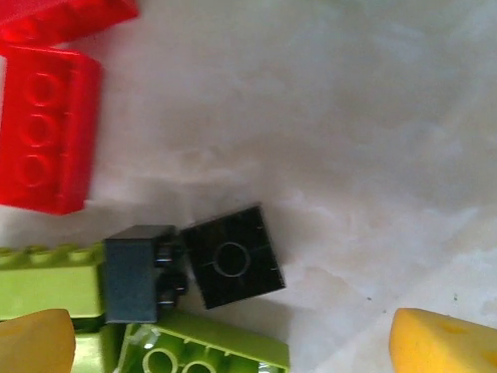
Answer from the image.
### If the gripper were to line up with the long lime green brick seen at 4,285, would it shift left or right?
left

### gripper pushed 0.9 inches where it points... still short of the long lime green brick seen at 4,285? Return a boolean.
true

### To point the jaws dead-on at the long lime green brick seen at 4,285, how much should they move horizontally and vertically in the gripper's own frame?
left: 3.4 inches, then down: 1.1 inches

